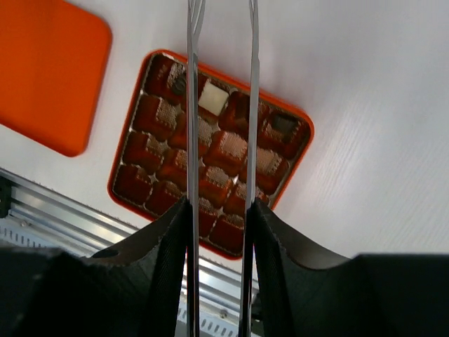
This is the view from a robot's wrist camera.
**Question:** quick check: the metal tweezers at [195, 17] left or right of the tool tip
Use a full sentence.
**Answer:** The side of the gripper that the metal tweezers at [195, 17] is on is the left.

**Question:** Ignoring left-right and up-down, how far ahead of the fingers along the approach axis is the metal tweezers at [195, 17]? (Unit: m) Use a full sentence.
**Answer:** The remaining forward travel before the fingers are even with the metal tweezers at [195, 17] is 0.235 m.

